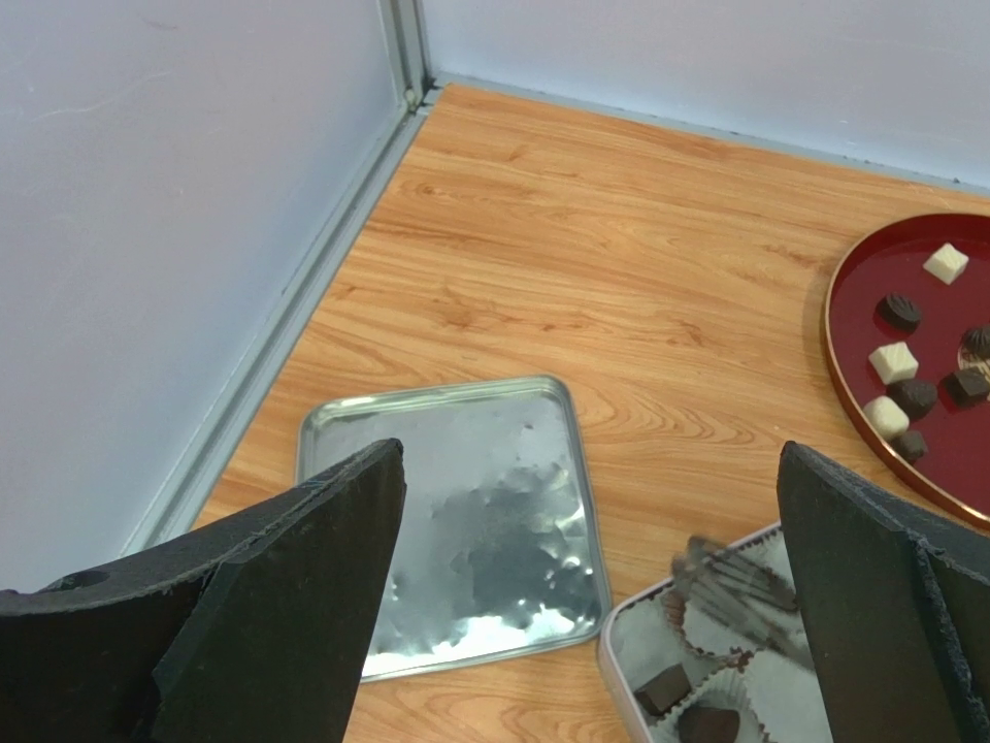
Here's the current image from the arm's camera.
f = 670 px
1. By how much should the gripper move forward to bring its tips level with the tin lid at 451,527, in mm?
121
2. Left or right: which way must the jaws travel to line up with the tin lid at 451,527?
left
